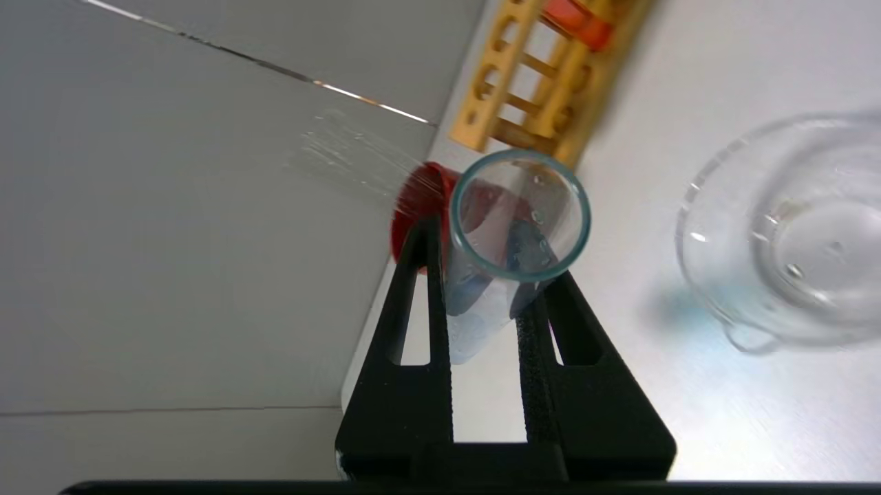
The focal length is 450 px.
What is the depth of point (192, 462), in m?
0.575
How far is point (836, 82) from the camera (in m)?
0.197
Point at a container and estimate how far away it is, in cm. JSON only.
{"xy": [791, 234], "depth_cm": 19.9}
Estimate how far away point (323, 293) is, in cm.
55.2
